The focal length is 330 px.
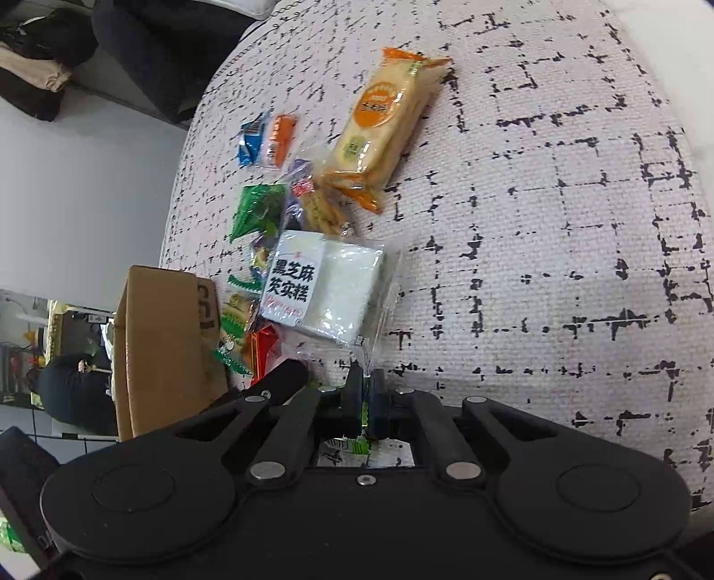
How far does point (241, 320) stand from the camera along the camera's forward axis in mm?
257

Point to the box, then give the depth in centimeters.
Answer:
(164,348), 25.1 centimeters

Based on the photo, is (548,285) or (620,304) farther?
(548,285)

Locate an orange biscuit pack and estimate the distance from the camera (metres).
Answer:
[383, 116], 0.161 metres

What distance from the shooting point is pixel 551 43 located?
0.410ft

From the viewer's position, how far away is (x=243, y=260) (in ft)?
1.00

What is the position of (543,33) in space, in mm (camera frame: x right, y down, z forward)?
(103, -152, 128)

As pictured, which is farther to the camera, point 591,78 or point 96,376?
point 96,376

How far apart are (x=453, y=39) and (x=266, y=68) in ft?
0.98

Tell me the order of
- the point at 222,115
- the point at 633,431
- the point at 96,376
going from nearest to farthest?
the point at 633,431 < the point at 222,115 < the point at 96,376

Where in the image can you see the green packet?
[357, 445]

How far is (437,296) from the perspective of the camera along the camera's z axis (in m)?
0.15

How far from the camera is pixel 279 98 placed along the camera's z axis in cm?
31.4

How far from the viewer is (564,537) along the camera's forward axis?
0.110ft

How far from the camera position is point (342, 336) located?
15.6cm

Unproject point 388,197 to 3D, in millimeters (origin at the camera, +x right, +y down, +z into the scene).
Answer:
(13, -54, 181)

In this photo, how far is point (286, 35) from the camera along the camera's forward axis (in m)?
0.34

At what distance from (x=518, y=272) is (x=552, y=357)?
1.51 inches

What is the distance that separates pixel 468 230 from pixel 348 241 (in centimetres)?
6.1

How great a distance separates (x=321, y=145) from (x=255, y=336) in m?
0.15
